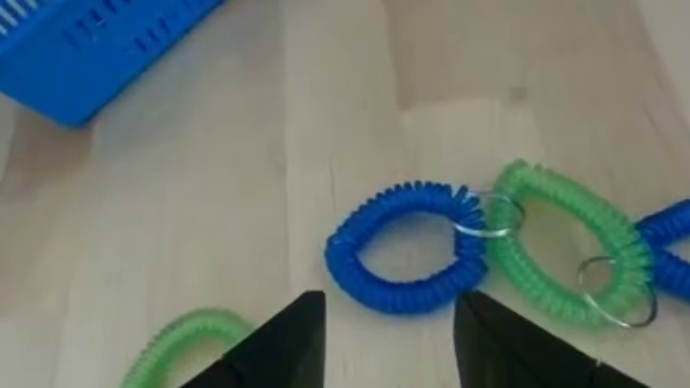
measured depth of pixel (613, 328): 6.4 in
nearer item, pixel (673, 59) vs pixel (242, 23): pixel (673, 59)
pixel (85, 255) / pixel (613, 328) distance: 7.7 in
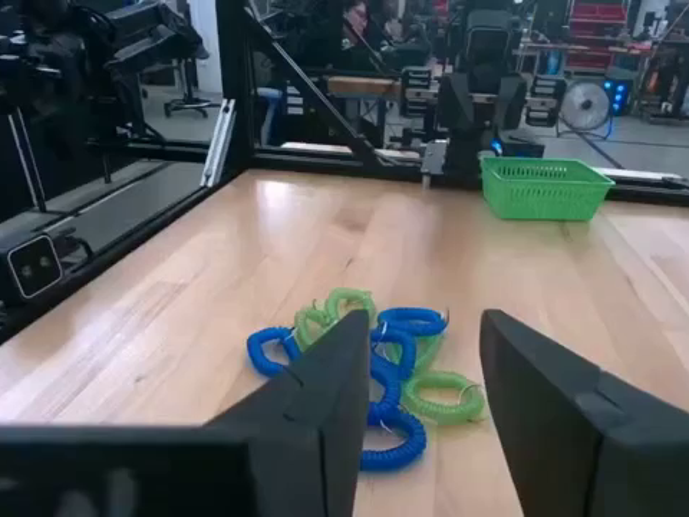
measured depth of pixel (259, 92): 30.5 in
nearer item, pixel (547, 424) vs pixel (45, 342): pixel (547, 424)
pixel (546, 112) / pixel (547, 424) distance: 21.1 in
